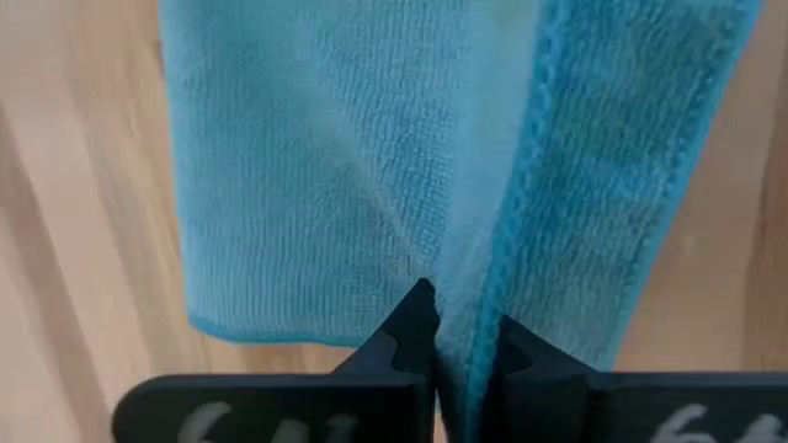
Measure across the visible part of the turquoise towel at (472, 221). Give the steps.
Actual size ≈ 14.9 cm
Edges: (180, 221), (670, 221)
Apparent size = 670 - 180 = 490 px
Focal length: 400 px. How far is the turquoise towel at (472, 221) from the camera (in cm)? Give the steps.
Depth = focal length · actual size / apparent size = 400 · 14.9 / 490 = 12.2 cm
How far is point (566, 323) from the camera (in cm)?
10.8
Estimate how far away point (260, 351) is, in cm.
15.8
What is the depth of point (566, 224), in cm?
10.1
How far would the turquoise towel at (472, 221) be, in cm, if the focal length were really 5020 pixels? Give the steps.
Depth = focal length · actual size / apparent size = 5020 · 14.9 / 490 = 152.6 cm
